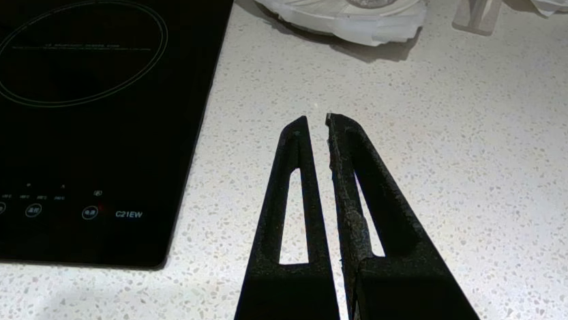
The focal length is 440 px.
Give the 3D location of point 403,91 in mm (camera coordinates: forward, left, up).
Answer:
(430, -117, 67)

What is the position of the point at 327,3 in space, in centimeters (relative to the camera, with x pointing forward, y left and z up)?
(47.5, -4.7, 17.1)

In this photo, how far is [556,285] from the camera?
307 millimetres

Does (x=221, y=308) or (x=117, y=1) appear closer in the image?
(x=221, y=308)

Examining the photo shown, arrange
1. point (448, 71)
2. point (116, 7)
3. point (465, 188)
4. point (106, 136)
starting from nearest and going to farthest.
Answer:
point (465, 188) → point (106, 136) → point (448, 71) → point (116, 7)

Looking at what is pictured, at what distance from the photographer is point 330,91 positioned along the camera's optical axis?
433 millimetres

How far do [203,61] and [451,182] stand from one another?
0.894 ft

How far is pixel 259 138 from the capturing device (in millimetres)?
398

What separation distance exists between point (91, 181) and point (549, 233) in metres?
0.365

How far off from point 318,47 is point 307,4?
4.8cm

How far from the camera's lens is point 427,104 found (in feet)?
1.374

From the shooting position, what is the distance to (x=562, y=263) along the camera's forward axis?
0.317 metres

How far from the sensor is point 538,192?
354 mm

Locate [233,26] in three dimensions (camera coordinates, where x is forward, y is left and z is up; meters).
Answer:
(0.504, 0.059, 0.154)

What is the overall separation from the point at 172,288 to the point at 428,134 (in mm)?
251

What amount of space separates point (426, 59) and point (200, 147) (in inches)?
9.94

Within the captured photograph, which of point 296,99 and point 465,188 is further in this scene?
point 296,99

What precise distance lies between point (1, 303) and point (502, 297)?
34.6 cm

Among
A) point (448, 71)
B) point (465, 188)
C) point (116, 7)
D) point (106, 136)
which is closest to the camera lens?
point (465, 188)

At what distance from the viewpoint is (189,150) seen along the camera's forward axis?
38.5 centimetres

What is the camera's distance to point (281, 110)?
0.418m

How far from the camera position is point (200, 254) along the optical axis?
33.0 centimetres
